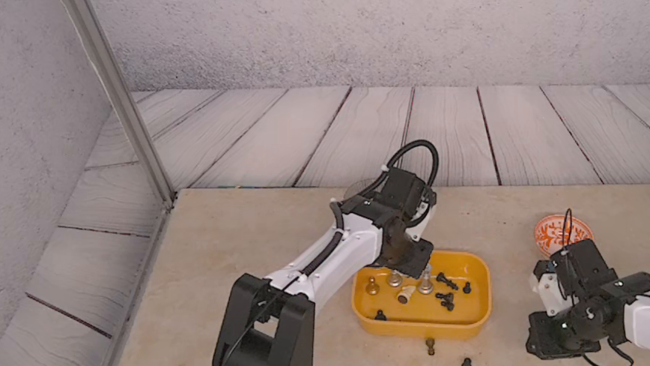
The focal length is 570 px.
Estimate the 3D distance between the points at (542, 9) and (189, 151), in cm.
75.5
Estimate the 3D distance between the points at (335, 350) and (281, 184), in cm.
44.2
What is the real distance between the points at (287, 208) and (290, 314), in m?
0.692
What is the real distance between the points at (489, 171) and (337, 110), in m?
0.354
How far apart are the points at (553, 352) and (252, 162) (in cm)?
74.9
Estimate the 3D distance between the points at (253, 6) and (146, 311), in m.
0.587
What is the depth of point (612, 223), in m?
1.176
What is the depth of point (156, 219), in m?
1.255
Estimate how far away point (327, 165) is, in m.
1.220
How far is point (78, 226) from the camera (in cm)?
95.3
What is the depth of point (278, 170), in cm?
123.8
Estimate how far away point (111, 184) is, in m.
1.057
